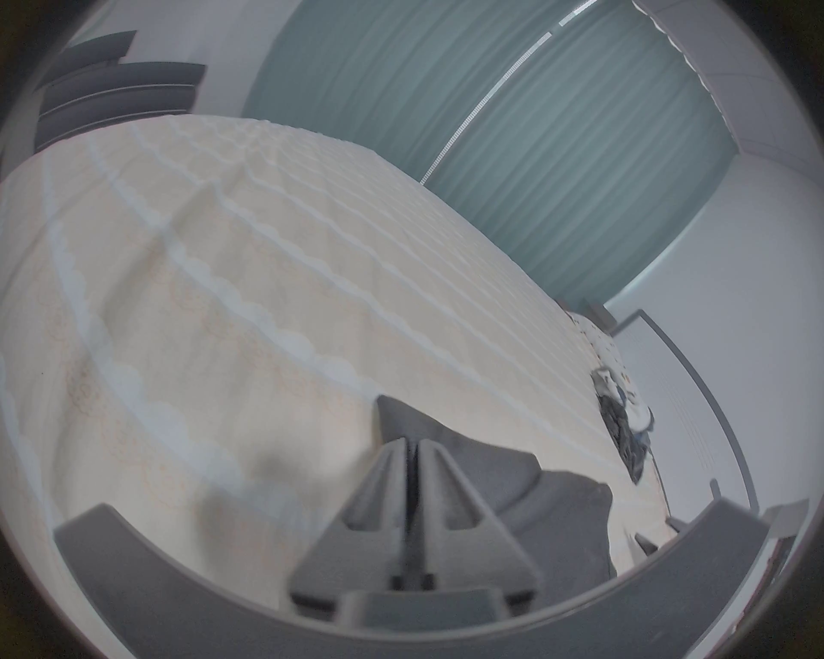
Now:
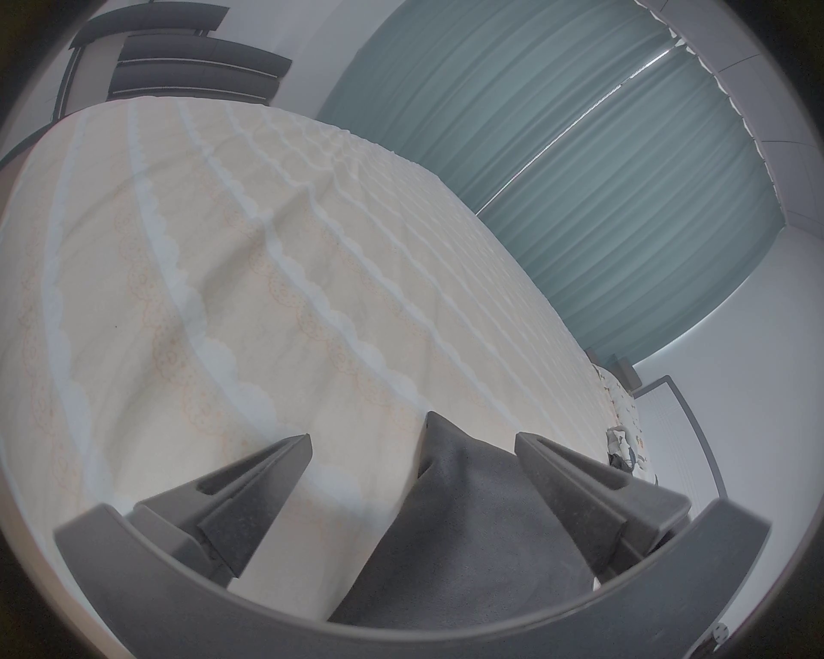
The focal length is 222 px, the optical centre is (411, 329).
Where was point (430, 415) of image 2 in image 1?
[380, 399]
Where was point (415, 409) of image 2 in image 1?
[357, 395]
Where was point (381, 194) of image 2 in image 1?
[304, 174]
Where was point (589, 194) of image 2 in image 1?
[533, 144]
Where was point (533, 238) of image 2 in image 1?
[483, 197]
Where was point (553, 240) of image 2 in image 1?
[504, 196]
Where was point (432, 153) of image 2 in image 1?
[367, 129]
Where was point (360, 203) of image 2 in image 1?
[278, 186]
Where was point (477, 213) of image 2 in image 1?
[421, 179]
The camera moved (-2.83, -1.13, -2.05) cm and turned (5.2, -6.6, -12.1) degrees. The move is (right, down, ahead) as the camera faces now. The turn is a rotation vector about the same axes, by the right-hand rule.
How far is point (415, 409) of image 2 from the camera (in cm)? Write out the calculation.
Match in image 1: (357, 395)
Lens distortion: small
Corrected for the turn = (357, 395) rotated by (-5.2, 6.6, 12.1) degrees = (367, 405)
Shift in x = 367 - 415 = -48 px
Pixels from centre = 367 - 411 = -44 px
Depth = (focal length · move right - pixels from centre · move ahead) / shift = (222 · (-2.83) - (-44) · (-2.05)) / (-48) = (-628.26 - 90.2) / (-48) = -718.46 / (-48) = 15.0 cm
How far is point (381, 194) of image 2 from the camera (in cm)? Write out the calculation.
Match in image 1: (304, 174)
Lens distortion: too large to triangulate
Depth by eye ≈ 33.2 cm
